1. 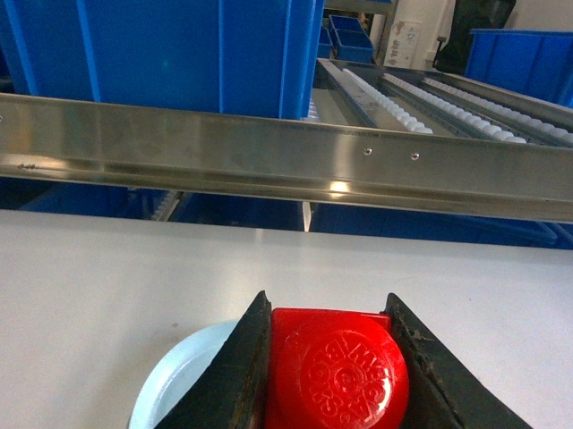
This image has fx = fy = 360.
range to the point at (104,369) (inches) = 13.2
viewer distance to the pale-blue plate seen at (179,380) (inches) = 12.9
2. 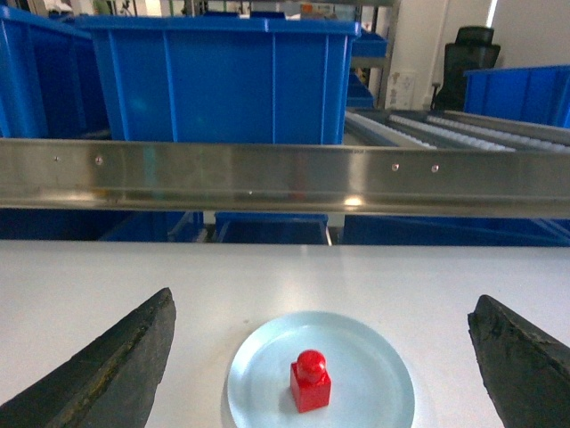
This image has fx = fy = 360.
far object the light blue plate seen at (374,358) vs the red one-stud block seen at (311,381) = light blue plate
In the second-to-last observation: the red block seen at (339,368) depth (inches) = 2.8
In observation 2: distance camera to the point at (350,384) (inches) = 14.3
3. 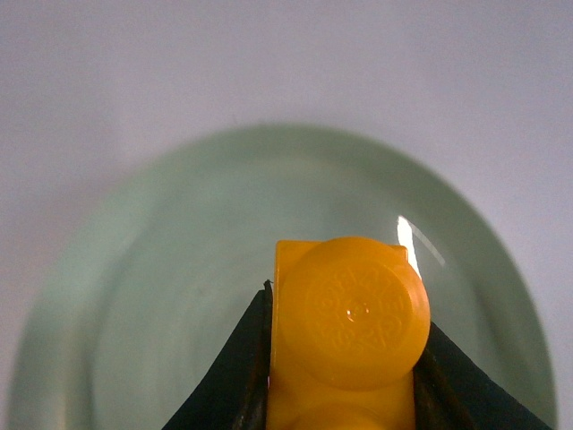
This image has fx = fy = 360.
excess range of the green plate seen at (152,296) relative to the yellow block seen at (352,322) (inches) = 2.9
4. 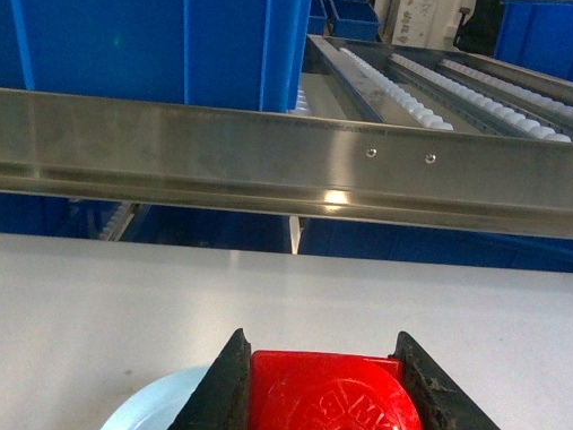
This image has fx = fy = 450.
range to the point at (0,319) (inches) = 15.9
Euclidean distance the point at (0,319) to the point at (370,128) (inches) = 15.0
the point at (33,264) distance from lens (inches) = 18.5
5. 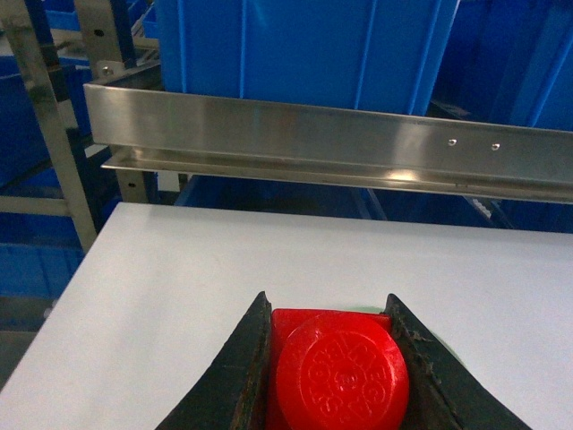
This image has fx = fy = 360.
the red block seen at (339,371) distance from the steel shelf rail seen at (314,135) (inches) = 14.2
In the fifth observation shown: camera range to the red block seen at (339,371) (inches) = 2.8
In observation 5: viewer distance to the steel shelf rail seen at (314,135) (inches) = 16.0
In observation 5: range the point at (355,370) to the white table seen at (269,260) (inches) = 15.4
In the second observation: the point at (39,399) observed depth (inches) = 2.4
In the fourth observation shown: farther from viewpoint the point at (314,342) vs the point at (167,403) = point at (314,342)
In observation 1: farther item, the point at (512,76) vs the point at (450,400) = point at (512,76)
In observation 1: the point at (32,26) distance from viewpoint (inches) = 13.8
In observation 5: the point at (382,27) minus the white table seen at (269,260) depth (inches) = -4.0
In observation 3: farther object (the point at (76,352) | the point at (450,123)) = point at (450,123)
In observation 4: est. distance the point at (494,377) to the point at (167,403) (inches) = 11.8
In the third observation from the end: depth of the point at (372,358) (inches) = 2.6
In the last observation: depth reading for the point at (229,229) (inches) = 19.7
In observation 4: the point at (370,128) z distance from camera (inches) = 16.1
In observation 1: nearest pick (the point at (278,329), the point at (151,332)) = point at (278,329)
